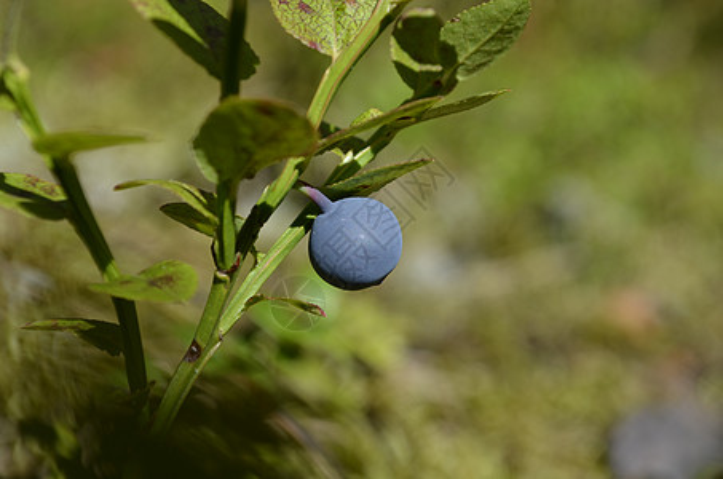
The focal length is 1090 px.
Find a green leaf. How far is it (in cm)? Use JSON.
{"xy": [251, 138], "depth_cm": 8.4}
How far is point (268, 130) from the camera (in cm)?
8.3
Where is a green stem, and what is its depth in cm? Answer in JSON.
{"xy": [106, 269], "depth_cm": 9.6}
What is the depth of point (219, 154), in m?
0.085
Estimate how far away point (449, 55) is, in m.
0.099
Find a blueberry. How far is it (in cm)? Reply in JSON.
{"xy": [353, 241], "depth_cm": 9.9}
